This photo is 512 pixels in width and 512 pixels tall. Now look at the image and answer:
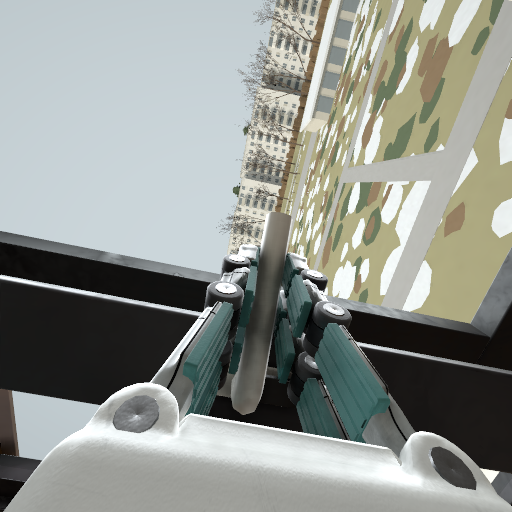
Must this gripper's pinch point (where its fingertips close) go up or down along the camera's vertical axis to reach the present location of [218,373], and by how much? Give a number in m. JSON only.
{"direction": "down", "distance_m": 0.022}

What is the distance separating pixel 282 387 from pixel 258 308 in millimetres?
73

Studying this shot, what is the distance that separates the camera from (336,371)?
0.08 m

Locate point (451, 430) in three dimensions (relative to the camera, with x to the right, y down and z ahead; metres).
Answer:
(0.159, 0.142, 0.193)

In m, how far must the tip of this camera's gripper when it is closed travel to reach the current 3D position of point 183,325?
0.08

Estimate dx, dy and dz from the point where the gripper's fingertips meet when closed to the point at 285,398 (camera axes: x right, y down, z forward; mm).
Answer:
(15, 79, 25)

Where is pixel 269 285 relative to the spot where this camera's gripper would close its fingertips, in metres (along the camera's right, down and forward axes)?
(0.002, -0.006, -0.002)

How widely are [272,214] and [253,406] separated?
11.7 cm

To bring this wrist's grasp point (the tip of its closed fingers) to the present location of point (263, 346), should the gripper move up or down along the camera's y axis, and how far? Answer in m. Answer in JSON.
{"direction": "down", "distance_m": 0.029}

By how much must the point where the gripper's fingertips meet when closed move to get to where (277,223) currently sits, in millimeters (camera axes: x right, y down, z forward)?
(7, -45, 5)

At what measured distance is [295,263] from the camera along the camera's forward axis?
5.49 inches

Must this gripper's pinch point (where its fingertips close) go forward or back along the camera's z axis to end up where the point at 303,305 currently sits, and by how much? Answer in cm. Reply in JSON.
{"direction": "back", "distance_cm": 4.6}

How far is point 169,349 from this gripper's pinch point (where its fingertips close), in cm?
9.7

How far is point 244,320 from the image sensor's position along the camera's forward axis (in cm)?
10.4

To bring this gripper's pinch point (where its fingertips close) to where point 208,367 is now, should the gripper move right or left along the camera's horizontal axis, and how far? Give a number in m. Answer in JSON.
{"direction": "left", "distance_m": 0.020}

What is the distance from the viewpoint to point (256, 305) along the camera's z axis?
0.14 meters

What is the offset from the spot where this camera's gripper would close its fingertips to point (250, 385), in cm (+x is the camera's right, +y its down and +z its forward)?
(-1.0, 4.9, -1.2)

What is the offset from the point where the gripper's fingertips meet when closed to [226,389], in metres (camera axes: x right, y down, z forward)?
(-0.028, 0.075, 0.030)

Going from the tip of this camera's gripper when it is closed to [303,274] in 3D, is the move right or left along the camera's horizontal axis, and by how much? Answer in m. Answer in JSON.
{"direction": "right", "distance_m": 0.019}
